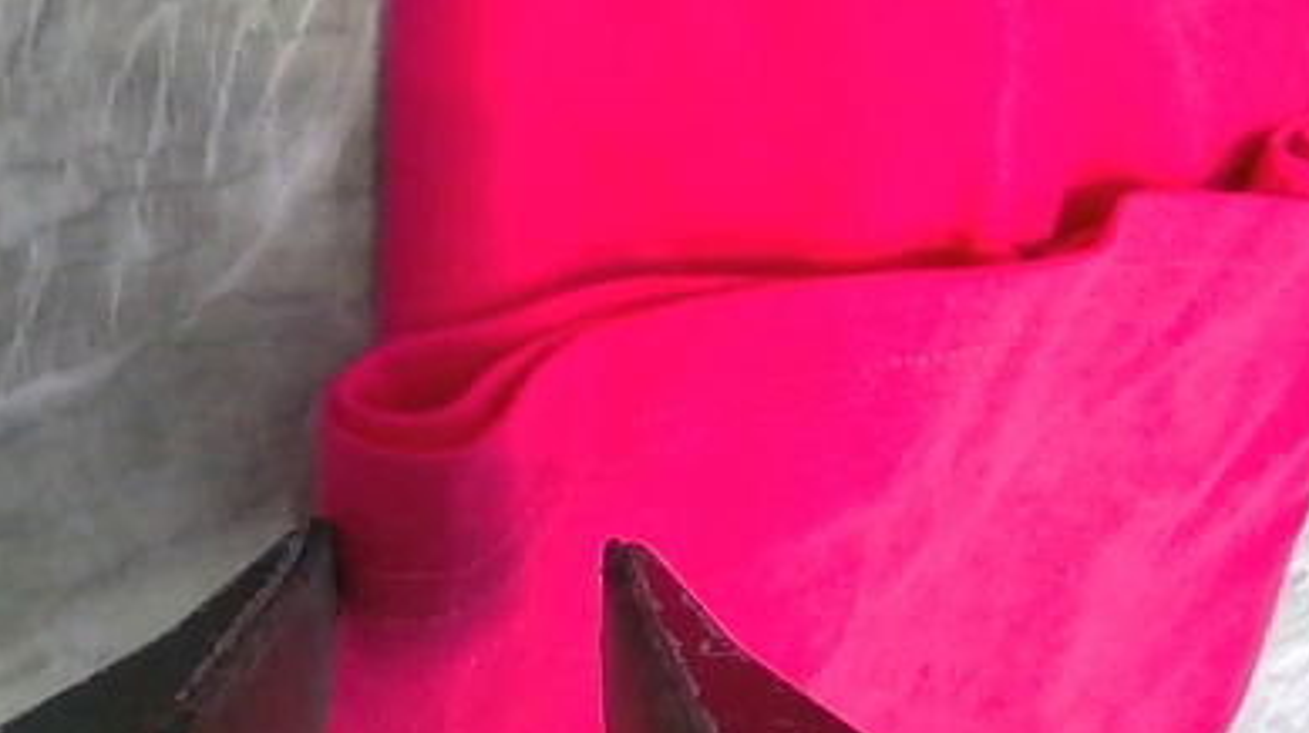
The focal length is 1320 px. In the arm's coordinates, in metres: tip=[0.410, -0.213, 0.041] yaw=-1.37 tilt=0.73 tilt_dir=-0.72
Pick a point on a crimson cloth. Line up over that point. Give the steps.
Crimson cloth: pixel (923, 213)
Spot straight below the gripper: (442, 543)
Gap right in the picture ≈ 0.080 m
Gap up in the picture ≈ 0.024 m
Picture right, in the arm's axes = (cos(yaw), sin(yaw)) = (cos(-1.37), sin(-1.37)) = (0.199, -0.980)
Picture up, in the arm's axes = (-sin(yaw), cos(yaw)) = (0.980, 0.199)
Move = gap right × picture right + gap up × picture up = 0.080 × (0.199, -0.980) + 0.024 × (0.980, 0.199) = (0.039, -0.074) m
New position = tip + move = (0.410, -0.213) + (0.039, -0.074) = (0.449, -0.287) m
Length of the move = √(0.039² + (-0.074)²) = 0.084 m
Lined up before the move (within 0.02 m)? 0.084 ≥ 0.02, so no
